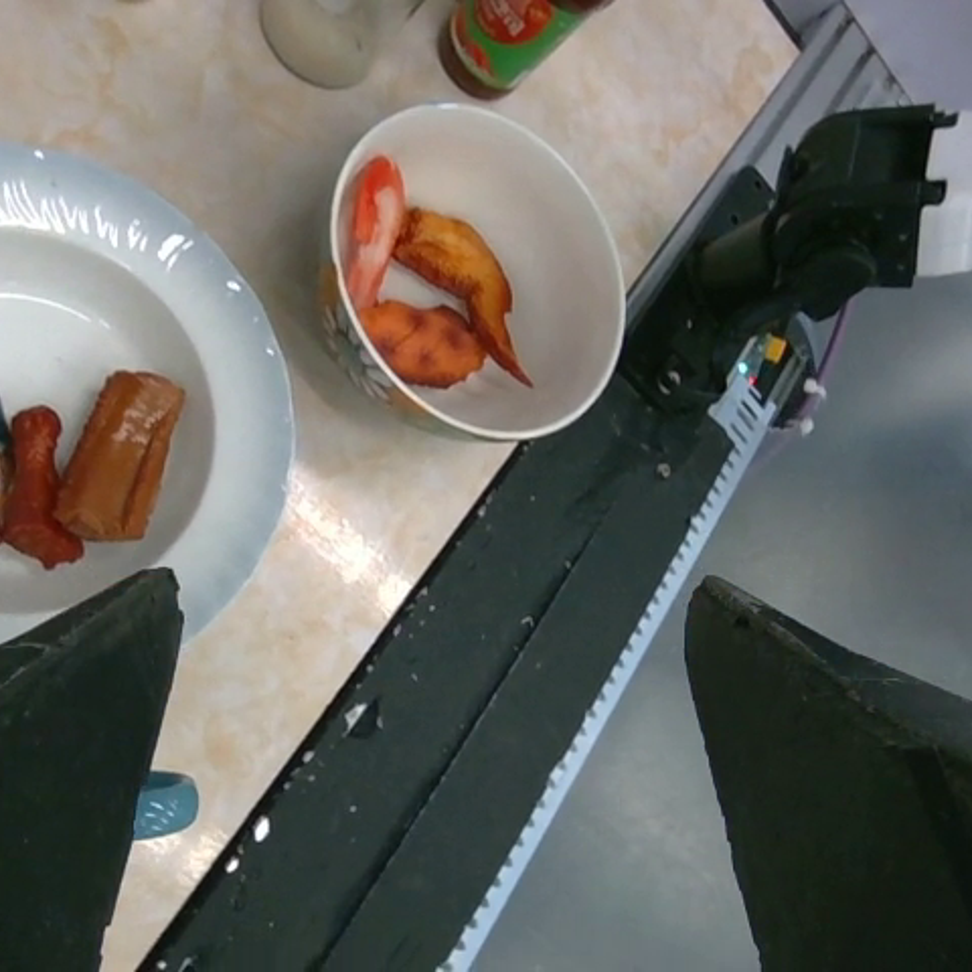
In the camera's view, which direction should the gripper travel to get farther from the blue mug located at (167,804), right or left?

right

Pushing the blue mug located at (167,804) rightward: does that bring it nearer the image centre?

yes

